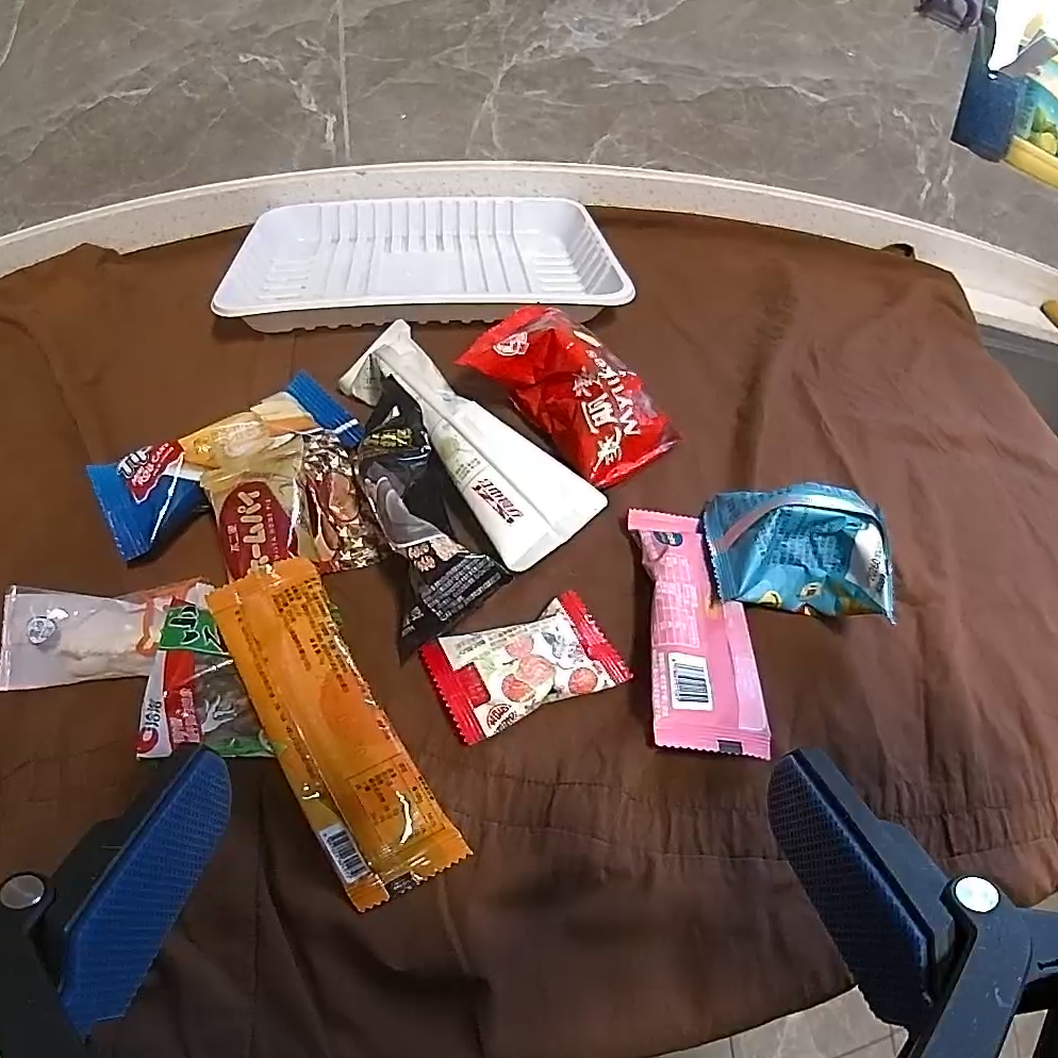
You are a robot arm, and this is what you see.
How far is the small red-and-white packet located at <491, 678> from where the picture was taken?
10.6 inches.
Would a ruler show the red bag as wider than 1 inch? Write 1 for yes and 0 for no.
1
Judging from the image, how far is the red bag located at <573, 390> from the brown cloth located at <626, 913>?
10.0 inches.
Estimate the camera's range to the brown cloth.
8.8 inches.
